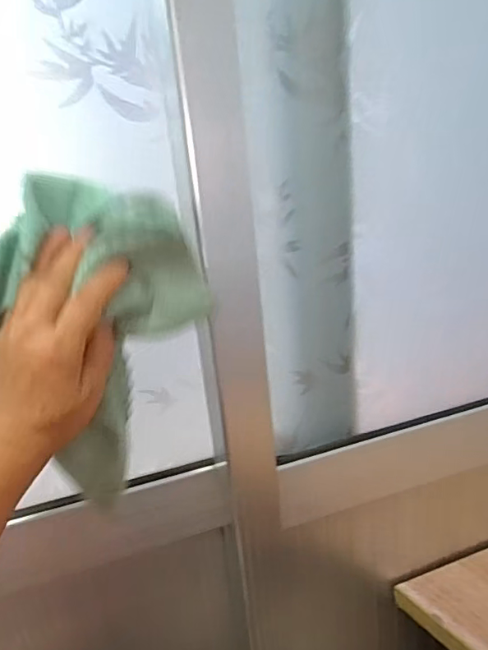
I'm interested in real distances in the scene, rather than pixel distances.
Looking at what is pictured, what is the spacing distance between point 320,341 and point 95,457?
0.220m

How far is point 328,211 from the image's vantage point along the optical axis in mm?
474

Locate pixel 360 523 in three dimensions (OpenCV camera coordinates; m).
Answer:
(0.119, 0.212, 0.513)

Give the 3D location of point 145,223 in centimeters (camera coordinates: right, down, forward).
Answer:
(-6.7, -5.7, 37.2)

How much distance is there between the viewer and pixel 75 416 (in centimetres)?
34.5

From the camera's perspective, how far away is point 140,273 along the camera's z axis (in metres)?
0.387

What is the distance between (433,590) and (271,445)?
0.263m

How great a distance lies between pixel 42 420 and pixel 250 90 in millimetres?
272

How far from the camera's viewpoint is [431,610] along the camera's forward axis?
0.488m

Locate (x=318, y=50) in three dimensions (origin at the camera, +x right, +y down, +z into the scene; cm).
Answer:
(5.2, -18.6, 45.5)

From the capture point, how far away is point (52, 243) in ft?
1.242

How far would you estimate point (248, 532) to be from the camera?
44.7cm

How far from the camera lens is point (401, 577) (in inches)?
21.29

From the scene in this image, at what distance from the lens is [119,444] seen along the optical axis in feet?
1.285

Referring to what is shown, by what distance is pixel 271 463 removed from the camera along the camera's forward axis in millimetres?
452

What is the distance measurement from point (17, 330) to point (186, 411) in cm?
16.5
